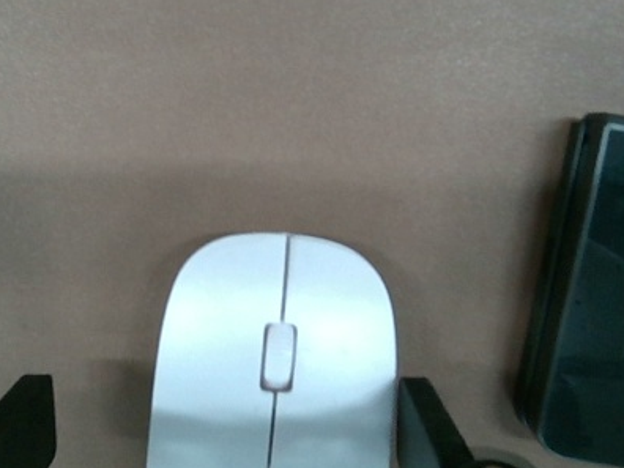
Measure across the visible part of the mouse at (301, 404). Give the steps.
Real size ≈ 5.5 cm
Endpoints: (153, 393), (393, 411)
Size in the image = sqrt((393 - 153)^2 + (411 - 393)^2) = 241 px
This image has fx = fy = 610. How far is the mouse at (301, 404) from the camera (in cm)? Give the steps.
Distance = focal length * real size / size in the image = 610 * 5.5 / 241 = 13.9 cm
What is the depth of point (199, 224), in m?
0.15
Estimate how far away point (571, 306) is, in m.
0.14
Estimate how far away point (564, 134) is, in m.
0.15
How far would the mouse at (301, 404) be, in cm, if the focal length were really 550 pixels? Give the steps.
Distance = focal length * real size / size in the image = 550 * 5.5 / 241 = 12.6 cm
